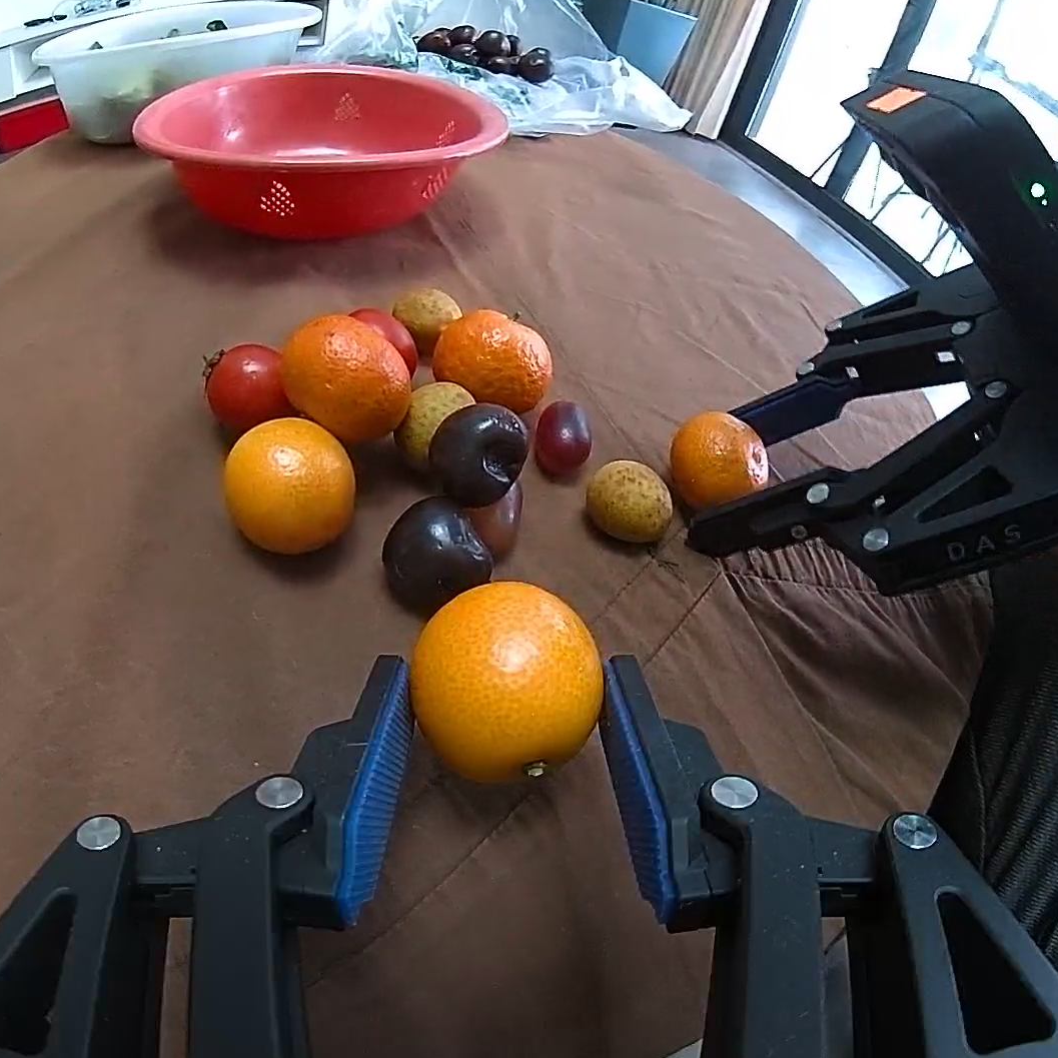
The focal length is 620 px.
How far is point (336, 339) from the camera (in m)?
0.16
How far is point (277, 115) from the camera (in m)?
0.31
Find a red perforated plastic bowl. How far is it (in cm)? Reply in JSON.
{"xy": [336, 162], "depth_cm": 21.0}
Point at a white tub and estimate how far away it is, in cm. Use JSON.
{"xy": [114, 67], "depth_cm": 25.7}
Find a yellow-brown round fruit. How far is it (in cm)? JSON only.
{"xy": [626, 496], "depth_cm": 18.5}
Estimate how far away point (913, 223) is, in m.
1.83
